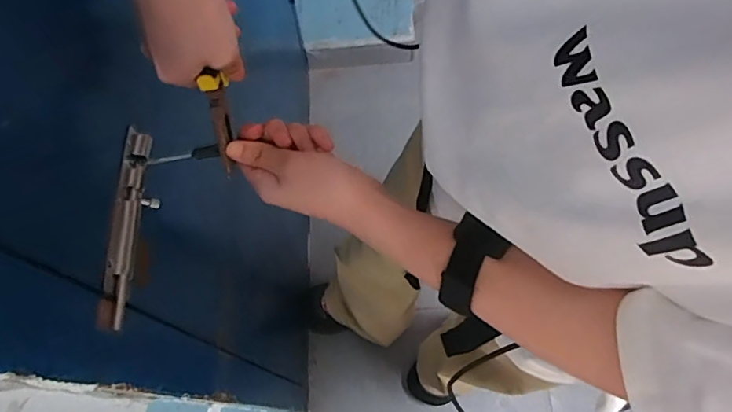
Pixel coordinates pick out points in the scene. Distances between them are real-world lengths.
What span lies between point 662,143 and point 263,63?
1.48 metres

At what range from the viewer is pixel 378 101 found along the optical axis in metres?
1.66

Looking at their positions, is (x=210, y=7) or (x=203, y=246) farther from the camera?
(x=203, y=246)

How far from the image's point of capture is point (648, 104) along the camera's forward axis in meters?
0.17

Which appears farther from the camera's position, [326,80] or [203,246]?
[326,80]

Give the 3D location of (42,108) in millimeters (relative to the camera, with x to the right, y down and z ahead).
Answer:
(-637, -193, 1012)

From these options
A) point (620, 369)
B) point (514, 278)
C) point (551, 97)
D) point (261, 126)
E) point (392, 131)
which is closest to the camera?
point (551, 97)

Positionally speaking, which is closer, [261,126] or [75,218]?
[261,126]

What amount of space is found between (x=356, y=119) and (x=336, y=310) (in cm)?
65.9

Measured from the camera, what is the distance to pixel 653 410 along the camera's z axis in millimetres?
259

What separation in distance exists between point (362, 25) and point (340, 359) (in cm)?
101.0

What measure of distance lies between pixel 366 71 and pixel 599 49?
156.7 centimetres

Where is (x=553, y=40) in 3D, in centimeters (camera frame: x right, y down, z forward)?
(7.1, -6.3, 19.6)

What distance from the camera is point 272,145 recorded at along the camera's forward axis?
39.4 cm

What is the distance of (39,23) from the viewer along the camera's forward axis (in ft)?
3.17

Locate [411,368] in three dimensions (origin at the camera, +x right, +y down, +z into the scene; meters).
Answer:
(0.120, 0.431, 1.365)

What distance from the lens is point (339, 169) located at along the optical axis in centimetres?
37.6

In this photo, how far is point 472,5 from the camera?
0.23 m

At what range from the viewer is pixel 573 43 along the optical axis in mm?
187

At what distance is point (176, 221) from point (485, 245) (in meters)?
0.60

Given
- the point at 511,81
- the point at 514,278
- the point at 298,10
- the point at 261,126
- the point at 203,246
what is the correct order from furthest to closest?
the point at 298,10
the point at 203,246
the point at 261,126
the point at 514,278
the point at 511,81

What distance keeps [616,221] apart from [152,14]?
0.906 ft

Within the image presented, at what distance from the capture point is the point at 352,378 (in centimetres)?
134.5
